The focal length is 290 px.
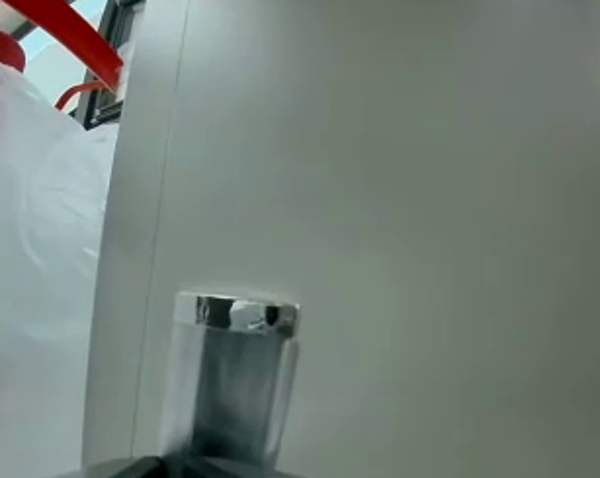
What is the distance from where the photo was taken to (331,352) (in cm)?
9.4

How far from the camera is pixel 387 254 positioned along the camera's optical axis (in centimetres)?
10.0

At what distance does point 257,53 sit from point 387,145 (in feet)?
0.225

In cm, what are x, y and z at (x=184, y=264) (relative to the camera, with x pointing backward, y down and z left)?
(-10.2, 0.8, 4.1)

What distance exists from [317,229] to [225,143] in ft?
0.160

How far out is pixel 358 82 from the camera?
11.7 cm

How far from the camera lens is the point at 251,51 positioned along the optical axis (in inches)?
5.04

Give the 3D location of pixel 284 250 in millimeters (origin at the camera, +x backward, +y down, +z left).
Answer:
(-104, 4, 5)

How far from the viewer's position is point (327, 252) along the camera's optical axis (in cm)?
10.2

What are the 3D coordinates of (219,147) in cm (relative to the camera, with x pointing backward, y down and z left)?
(-11.5, -3.7, 2.9)

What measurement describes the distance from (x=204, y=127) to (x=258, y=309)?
0.076 metres

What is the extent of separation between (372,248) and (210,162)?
66 mm

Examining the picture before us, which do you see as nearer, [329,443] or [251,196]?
[329,443]

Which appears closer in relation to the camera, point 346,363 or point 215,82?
point 346,363

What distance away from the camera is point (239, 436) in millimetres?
85

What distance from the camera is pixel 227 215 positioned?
0.353ft

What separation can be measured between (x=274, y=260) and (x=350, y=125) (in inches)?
2.19

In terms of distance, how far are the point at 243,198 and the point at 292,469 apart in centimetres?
9.7

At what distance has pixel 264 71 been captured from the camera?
0.125 meters

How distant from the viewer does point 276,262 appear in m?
0.103
